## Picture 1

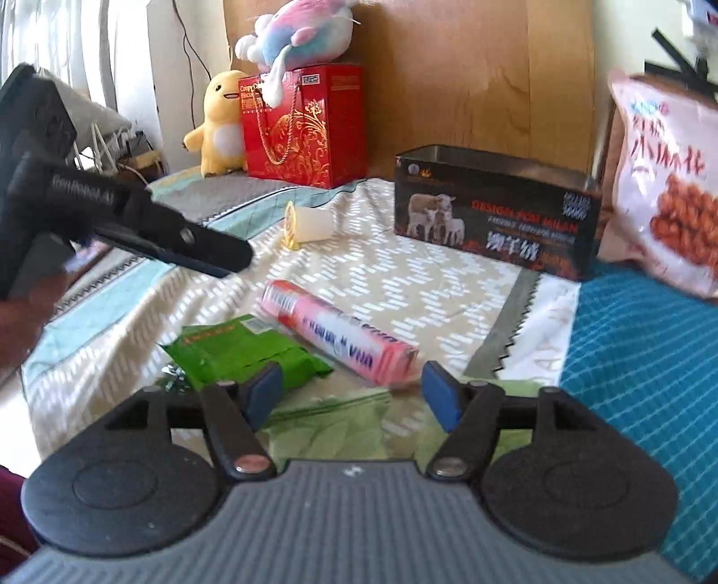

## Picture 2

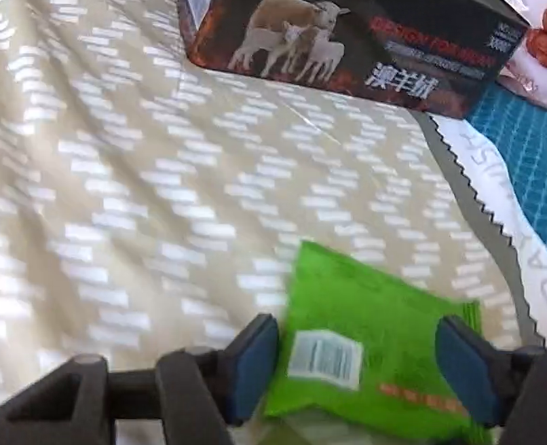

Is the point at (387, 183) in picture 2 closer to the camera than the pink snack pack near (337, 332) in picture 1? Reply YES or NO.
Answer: NO
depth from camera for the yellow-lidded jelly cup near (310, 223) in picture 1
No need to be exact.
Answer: 327 mm
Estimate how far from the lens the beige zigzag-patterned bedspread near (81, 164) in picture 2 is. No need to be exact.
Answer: 175 mm
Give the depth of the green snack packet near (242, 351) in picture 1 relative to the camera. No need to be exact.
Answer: 178 mm
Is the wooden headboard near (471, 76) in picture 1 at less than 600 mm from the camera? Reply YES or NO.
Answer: YES
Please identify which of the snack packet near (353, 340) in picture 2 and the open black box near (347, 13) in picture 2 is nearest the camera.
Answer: the snack packet
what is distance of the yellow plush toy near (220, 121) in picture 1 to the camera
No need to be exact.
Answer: 552 mm
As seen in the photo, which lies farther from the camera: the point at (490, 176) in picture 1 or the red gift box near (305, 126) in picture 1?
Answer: the red gift box near (305, 126) in picture 1
